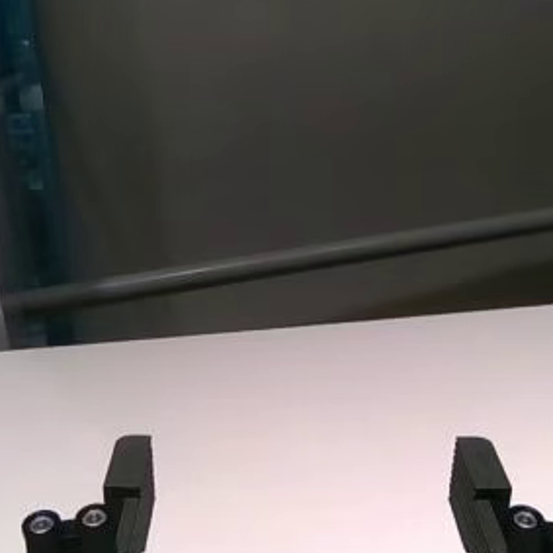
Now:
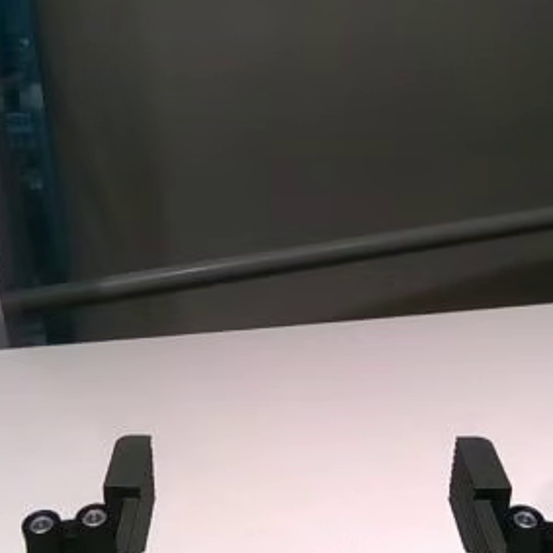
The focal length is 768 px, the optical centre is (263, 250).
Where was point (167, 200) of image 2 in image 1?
[169, 203]
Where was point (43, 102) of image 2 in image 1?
[44, 103]
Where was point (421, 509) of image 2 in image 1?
[438, 533]
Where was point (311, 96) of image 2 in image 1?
[316, 98]
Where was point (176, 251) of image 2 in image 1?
[179, 254]
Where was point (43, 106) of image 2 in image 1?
[44, 107]
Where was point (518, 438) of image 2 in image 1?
[537, 457]
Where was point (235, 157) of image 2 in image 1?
[238, 159]
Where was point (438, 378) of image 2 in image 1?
[452, 392]
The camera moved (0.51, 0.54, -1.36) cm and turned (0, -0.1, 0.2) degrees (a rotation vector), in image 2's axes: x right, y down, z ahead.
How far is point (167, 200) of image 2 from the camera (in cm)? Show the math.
Same point in image 1: (169, 203)
Lens distortion: small
Without the rotation = (169, 203) rotated by (0, 0.1, -0.2) degrees = (170, 203)
Shift in x = 170 − 167 = 3 px, too small to triangulate
Estimated depth ≈ 91.3 cm
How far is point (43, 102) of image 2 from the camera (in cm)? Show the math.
Same point in image 1: (44, 103)
Lens distortion: small
Without the rotation = (44, 103) rotated by (0, 0.1, -0.2) degrees = (45, 104)
Shift in x = 45 − 43 = 2 px, too small to triangulate
Estimated depth ≈ 85.2 cm
